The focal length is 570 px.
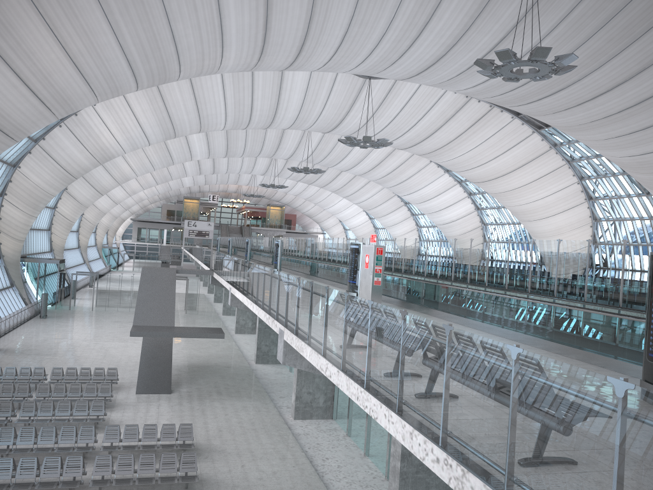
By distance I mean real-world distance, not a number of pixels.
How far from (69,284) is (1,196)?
10.2 metres

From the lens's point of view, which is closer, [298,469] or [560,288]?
[560,288]

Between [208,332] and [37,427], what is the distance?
22.0 ft

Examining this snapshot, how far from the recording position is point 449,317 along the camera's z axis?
14.3 metres

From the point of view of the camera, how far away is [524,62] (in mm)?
21659

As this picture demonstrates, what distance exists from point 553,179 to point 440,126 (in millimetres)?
11575

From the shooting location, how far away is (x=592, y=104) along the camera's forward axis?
107 feet

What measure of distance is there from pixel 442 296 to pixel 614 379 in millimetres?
12015

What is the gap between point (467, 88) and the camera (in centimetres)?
3438

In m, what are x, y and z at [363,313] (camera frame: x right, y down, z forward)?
(0.45, 0.85, 6.97)

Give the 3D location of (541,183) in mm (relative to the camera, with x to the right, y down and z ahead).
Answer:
(19142, -5473, 50297)

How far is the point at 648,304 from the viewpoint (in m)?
7.18

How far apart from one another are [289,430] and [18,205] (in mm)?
30557

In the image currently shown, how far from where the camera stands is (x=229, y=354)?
33.1 meters

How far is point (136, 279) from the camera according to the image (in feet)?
158

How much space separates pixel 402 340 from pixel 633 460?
2.99 meters

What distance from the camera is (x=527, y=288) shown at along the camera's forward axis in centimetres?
1398

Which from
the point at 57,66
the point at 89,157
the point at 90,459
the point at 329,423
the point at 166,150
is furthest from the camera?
the point at 166,150

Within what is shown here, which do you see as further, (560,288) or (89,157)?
(89,157)

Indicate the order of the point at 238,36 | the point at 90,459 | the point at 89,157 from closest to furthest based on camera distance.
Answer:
the point at 90,459
the point at 238,36
the point at 89,157

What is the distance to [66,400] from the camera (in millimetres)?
19061

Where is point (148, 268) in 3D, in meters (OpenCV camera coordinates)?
(-8.96, 1.17, 28.44)

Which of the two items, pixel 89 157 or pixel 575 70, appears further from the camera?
pixel 89 157
